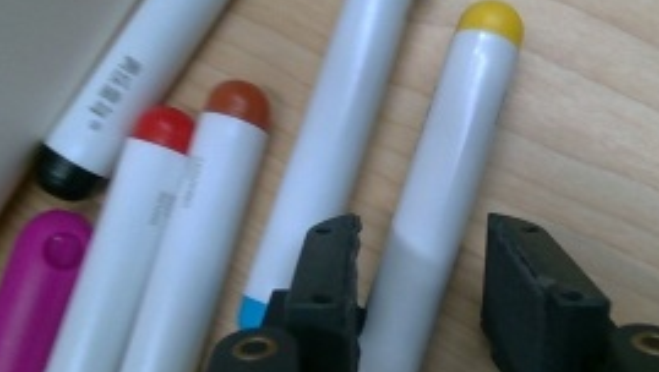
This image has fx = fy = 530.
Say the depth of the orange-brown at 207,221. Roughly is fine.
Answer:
Around 11 cm
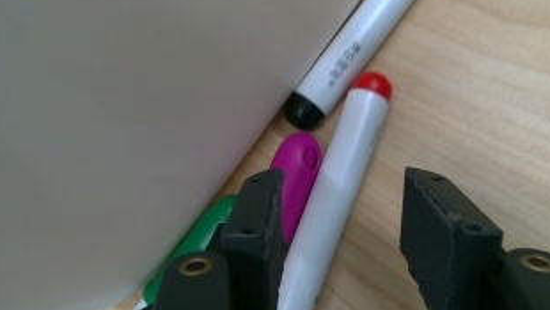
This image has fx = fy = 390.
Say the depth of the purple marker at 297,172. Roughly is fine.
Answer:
Around 13 cm
